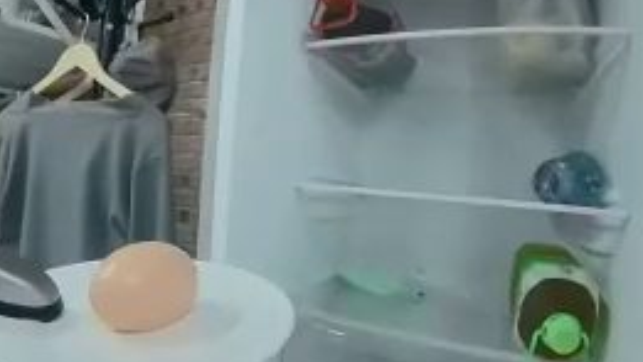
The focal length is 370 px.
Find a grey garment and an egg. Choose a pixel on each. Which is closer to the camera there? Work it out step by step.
Grey garment: pixel (80, 173), depth ≈ 64.8 cm
Egg: pixel (146, 286), depth ≈ 16.4 cm
Depths: 16.4 < 64.8
Closer to the camera: egg
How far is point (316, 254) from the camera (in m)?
0.614
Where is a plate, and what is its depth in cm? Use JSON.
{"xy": [237, 326], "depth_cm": 18.0}
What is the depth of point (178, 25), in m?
1.203
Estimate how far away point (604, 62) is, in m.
0.378
